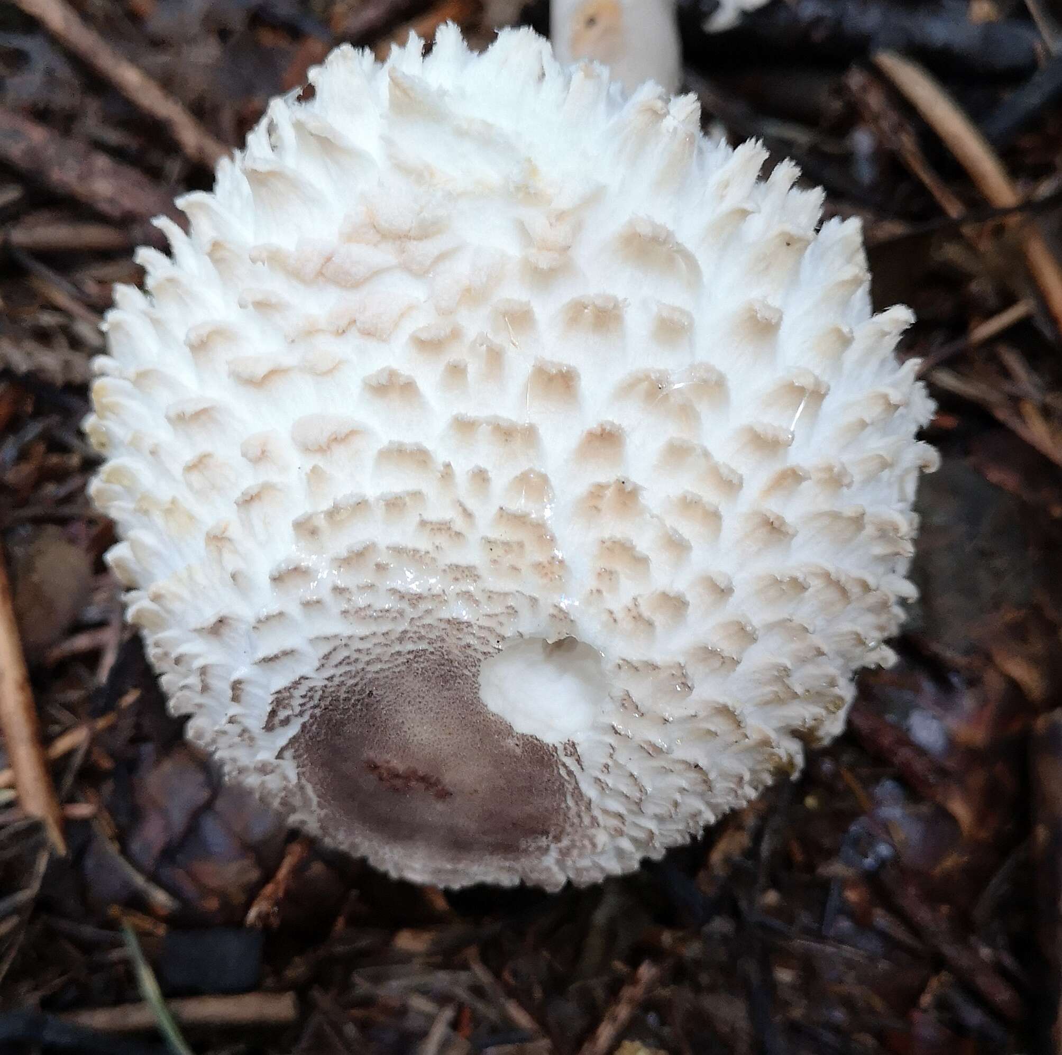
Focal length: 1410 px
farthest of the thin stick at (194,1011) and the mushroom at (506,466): thin stick
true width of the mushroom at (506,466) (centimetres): 10
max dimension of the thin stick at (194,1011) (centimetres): 3
